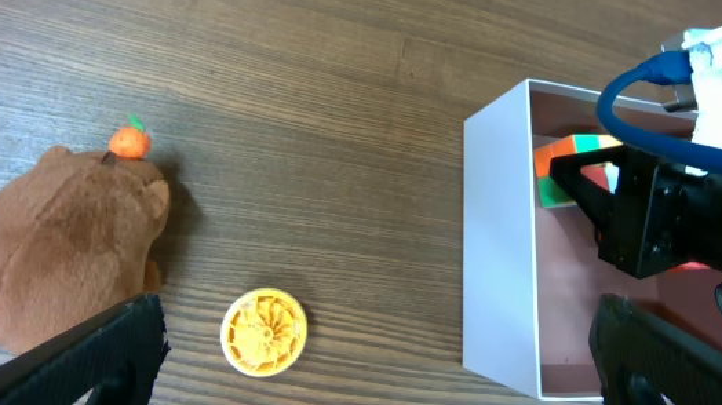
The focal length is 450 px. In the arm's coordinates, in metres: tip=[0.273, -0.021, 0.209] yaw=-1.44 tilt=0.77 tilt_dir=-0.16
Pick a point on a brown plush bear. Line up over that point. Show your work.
Brown plush bear: pixel (50, 265)
Spot straight below the gripper: (289, 291)
Gap right in the picture ≈ -0.114 m
Gap up in the picture ≈ 0.012 m
Picture right, in the arm's axes = (cos(yaw), sin(yaw)) = (cos(-1.44), sin(-1.44)) = (0.130, -0.991)
Picture up, in the arm's axes = (-sin(yaw), cos(yaw)) = (0.991, 0.130)
Move = gap right × picture right + gap up × picture up = -0.114 × (0.130, -0.991) + 0.012 × (0.991, 0.130) = (-0.003, 0.115) m
Goal = tip + move = (0.273, -0.021) + (-0.003, 0.115) = (0.270, 0.094) m
Distance to move = √((-0.003)² + 0.115²) = 0.115 m
Lined up to begin with (within 0.02 m)? 0.115 ≥ 0.02, so no
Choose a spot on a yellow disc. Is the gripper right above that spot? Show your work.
Yellow disc: pixel (263, 329)
Spot straight below the gripper: (289, 291)
Gap right in the picture ≈ -0.017 m
Gap up in the picture ≈ -0.022 m
Picture right, in the arm's axes = (cos(yaw), sin(yaw)) = (cos(-1.44), sin(-1.44)) = (0.130, -0.991)
Picture up, in the arm's axes = (-sin(yaw), cos(yaw)) = (0.991, 0.130)
Move = gap right × picture right + gap up × picture up = -0.017 × (0.130, -0.991) + (-0.022) × (0.991, 0.130) = (-0.024, 0.014) m
Goal = tip + move = (0.273, -0.021) + (-0.024, 0.014) = (0.249, -0.007) m
Distance to move = √((-0.024)² + 0.014²) = 0.028 m
Lined up (within 0.02 m)? 0.028 ≥ 0.02, so no
